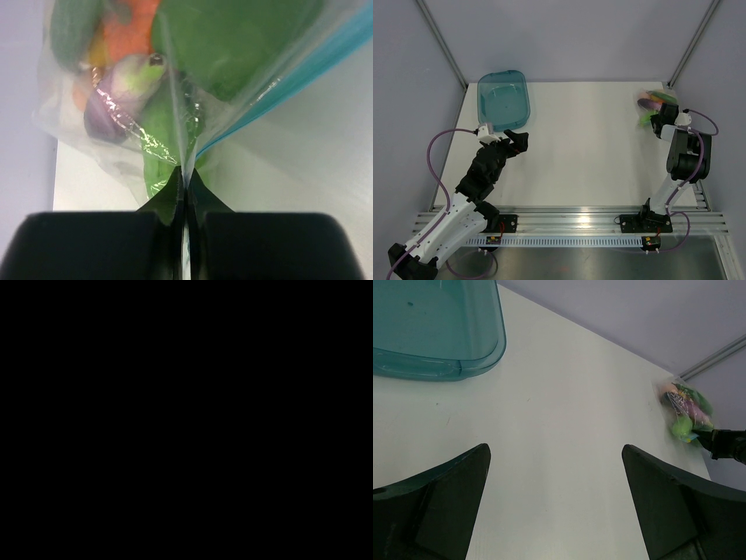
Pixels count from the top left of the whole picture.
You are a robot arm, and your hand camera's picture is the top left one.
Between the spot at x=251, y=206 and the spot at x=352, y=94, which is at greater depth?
spot at x=251, y=206
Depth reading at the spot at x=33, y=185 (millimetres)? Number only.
423
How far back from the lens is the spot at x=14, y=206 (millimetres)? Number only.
414
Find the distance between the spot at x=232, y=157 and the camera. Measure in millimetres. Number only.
183
